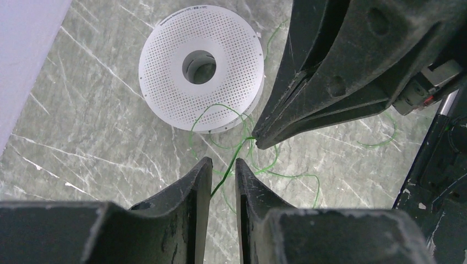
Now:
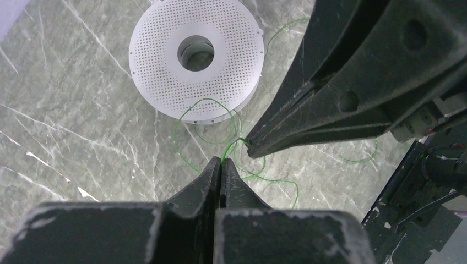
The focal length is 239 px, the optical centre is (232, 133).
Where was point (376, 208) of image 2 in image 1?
[406, 190]
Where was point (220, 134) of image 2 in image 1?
[235, 139]
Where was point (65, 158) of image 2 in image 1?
[98, 183]
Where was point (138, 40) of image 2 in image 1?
[145, 65]
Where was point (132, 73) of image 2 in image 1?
[145, 96]
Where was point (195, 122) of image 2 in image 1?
[209, 132]
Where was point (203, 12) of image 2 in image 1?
[200, 28]
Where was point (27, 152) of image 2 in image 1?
[65, 183]
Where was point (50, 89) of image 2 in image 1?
[77, 123]
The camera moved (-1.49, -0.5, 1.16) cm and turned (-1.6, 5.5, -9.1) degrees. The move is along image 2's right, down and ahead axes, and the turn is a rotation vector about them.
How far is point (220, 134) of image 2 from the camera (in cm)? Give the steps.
Match in image 1: (235, 139)
Lens distortion: small
With the camera's turn undone = (235, 139) rotated by (1.6, -5.5, 9.1) degrees = (212, 131)
Disparity in x = 212 - 220 = -8 px, too small to triangulate
Depth by eye: about 40.7 cm
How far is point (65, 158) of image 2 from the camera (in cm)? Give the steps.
Match in image 1: (98, 183)
Lens distortion: small
With the camera's turn undone = (98, 183) rotated by (1.6, -5.5, 9.1) degrees = (61, 154)
Disparity in x = 61 - 65 = -4 px, too small to triangulate
Depth by eye: about 41.4 cm
